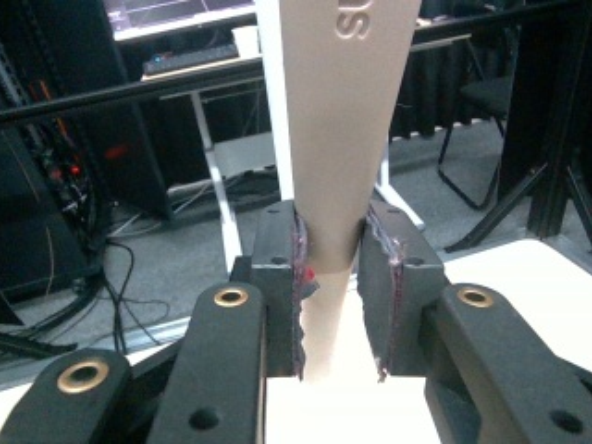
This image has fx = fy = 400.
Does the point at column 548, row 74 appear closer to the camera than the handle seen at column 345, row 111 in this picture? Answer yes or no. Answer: No
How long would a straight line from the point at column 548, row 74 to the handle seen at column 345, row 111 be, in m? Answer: Approx. 1.50 meters
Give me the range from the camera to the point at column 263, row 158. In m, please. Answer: Approx. 1.60 meters
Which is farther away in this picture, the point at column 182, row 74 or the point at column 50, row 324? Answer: The point at column 50, row 324
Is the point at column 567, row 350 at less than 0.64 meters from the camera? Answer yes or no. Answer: Yes
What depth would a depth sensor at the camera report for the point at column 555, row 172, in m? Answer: Approx. 1.36 meters
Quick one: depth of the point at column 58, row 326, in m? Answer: Approx. 1.30 meters
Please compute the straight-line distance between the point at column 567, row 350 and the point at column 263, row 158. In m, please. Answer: Approx. 1.30 meters
